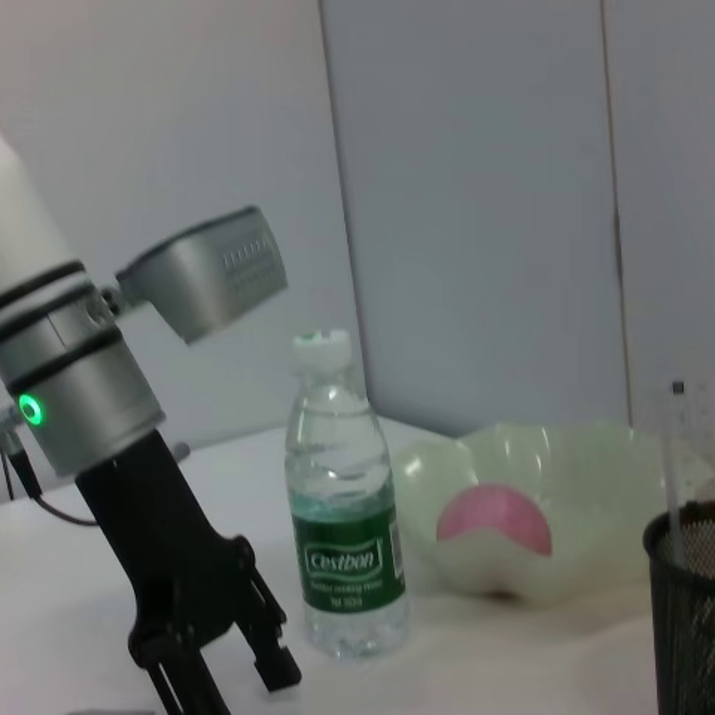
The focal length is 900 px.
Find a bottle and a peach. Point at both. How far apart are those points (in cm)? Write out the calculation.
Bottle: at (347, 536), depth ≈ 48.3 cm
Peach: at (495, 523), depth ≈ 52.9 cm
Gap across the image ≈ 9.0 cm
Depth gap = 52.9 - 48.3 = 4.6 cm
Total distance = sqrt(gap across the image^2 + depth gap^2) = sqrt(9.0^2 + 4.6^2) = 10.1 cm
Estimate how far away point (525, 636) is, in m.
0.502
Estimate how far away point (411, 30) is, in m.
0.805
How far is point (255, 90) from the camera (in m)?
0.921
